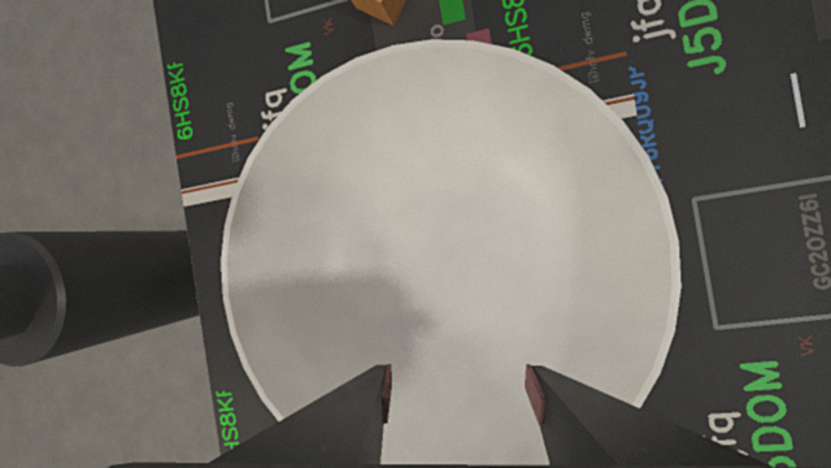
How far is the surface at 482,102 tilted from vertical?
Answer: roughly 39°
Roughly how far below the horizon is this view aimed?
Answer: roughly 78°
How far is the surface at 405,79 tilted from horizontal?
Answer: roughly 62°
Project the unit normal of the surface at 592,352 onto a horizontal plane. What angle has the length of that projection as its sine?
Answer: roughly 51°
